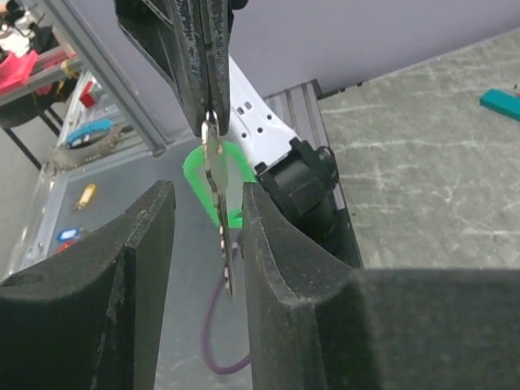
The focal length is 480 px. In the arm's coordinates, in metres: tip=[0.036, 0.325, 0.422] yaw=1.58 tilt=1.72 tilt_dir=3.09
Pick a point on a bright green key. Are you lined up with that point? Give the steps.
Bright green key: at (220, 185)
Going straight down, the gripper lands at: (210, 197)
Offset right in the picture: about 0.003 m
Offset up in the picture: about 0.005 m
Picture right, in the arm's axes = (cos(yaw), sin(yaw)) = (cos(1.58), sin(1.58)) = (-0.009, 1.000)
Picture up, in the arm's axes = (-sin(yaw), cos(yaw)) = (-1.000, -0.009)
Move = offset right * picture right + offset up * picture up = 0.003 * (-0.009, 1.000) + 0.005 * (-1.000, -0.009) = (-0.005, 0.003) m
New position = tip + move = (0.036, 0.325) + (-0.005, 0.003) = (0.031, 0.328) m
Distance to move = sqrt((-0.005)^2 + 0.003^2) = 0.006 m
Lined up (within 0.02 m)? 0.006 < 0.02, so yes
